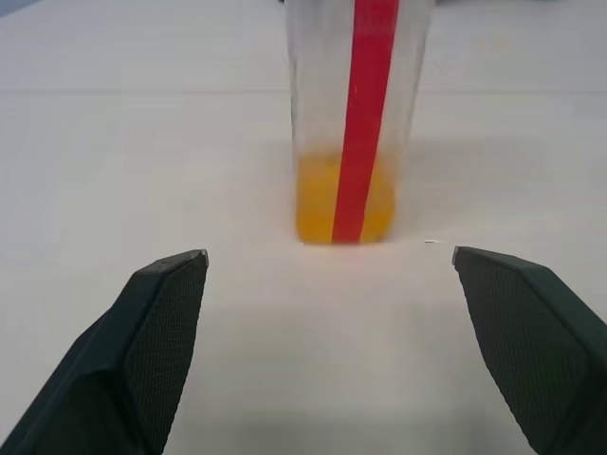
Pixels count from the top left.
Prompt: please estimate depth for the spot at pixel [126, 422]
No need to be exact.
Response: 6 centimeters

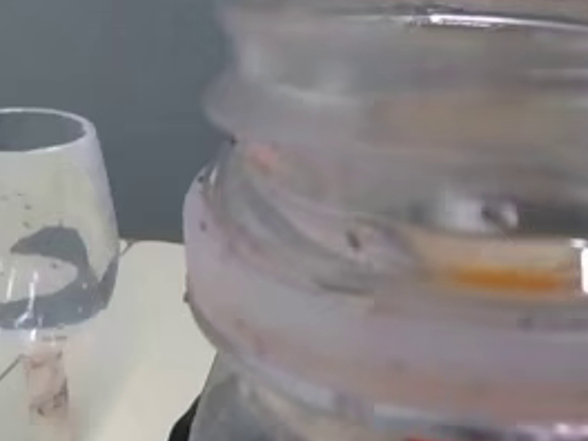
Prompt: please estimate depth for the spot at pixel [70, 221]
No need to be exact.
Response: 34 centimeters

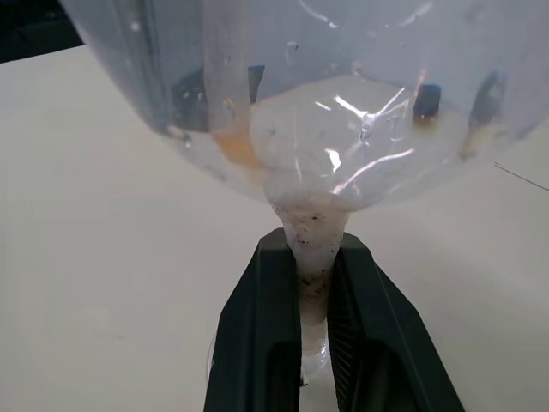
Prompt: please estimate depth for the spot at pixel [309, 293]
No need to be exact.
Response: 8 centimeters

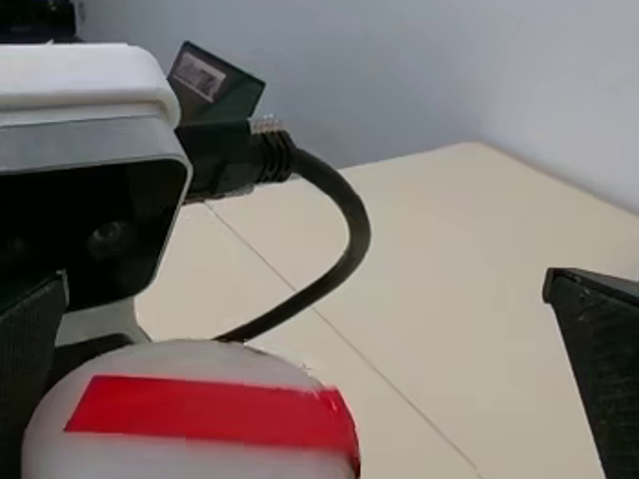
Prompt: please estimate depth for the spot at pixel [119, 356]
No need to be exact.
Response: 10 centimeters

